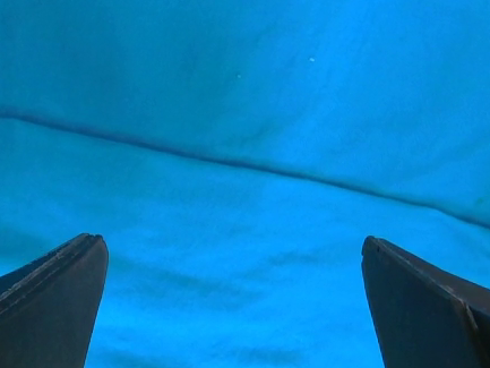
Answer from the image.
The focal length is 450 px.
Q1. How far off is the blue cloth at (235, 96) from the hand's fingertips?
A1. 81 mm

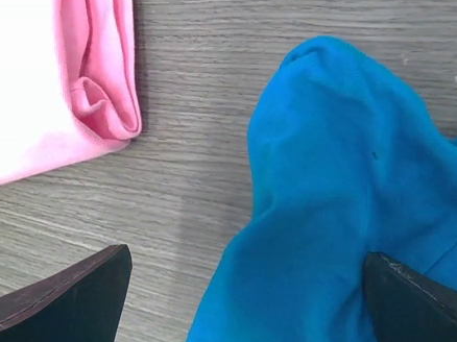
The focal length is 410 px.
Q2. How far off is the blue cloth at (358, 176) from the hand's fingertips?
A2. 50 mm

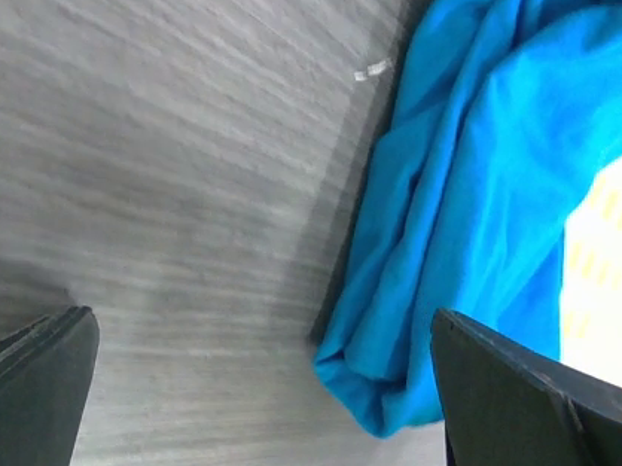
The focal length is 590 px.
Q3. How far off is the blue cloth at (534, 64) from the hand's fingertips?
A3. 145 mm

